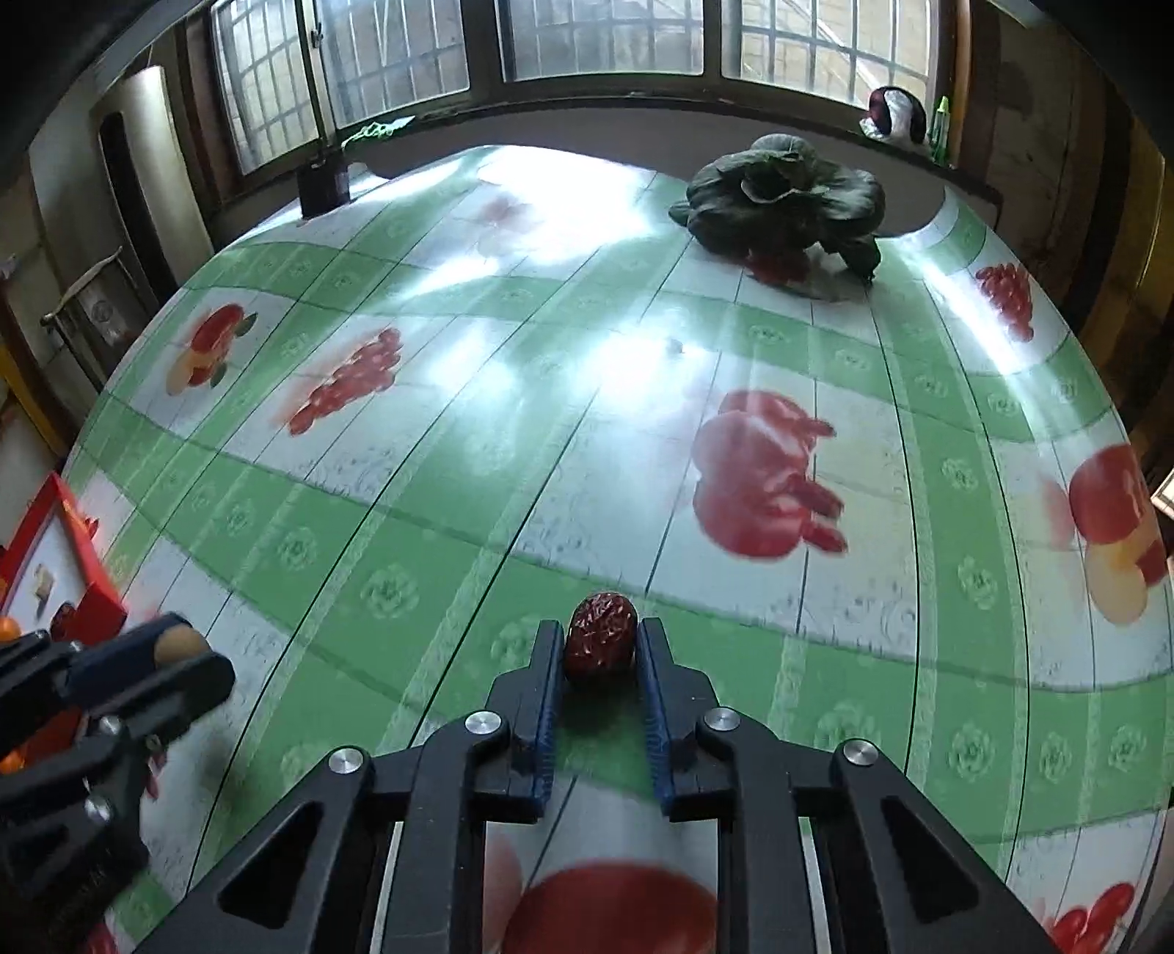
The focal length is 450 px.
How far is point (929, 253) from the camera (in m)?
0.275
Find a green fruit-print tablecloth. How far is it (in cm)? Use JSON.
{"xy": [412, 470], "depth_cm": 17.5}
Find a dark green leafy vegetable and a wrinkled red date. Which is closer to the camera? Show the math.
Dark green leafy vegetable: at (785, 195), depth ≈ 23.9 cm
Wrinkled red date: at (600, 637), depth ≈ 11.9 cm
Compare the depths: 11.9 < 23.9
Closer: wrinkled red date
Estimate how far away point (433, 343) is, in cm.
23.1
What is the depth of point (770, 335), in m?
0.223
